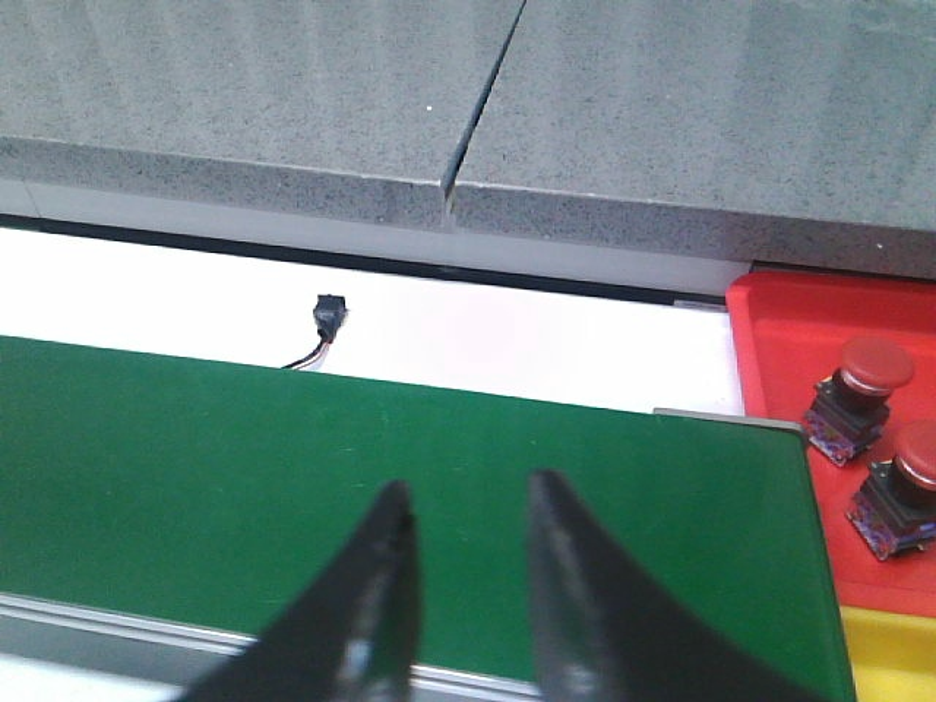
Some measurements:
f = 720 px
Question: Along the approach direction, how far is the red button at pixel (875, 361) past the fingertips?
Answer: For the fingertips to be even with the red button at pixel (875, 361), the arm must advance 270 millimetres.

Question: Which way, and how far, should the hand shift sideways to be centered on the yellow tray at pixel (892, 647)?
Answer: Taken left-right from the claw, the yellow tray is located 200 millimetres to the right.

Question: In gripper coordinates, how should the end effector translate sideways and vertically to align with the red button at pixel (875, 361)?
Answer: To center the red button at pixel (875, 361) on the tool axis, the gripper moves 220 millimetres to the right and 82 millimetres down.

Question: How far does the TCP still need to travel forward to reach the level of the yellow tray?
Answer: Measured along the approach axis, the fingertips are short of the yellow tray by 175 millimetres.

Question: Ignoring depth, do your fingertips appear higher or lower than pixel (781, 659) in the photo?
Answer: The fingertips are higher in the photo.

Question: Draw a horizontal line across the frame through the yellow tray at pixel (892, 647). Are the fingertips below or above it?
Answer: In the frame, the fingertips are above the yellow tray at pixel (892, 647).

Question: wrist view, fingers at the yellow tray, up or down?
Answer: Going by the hand-eye camera, the hand must shift toward the yellow tray down.

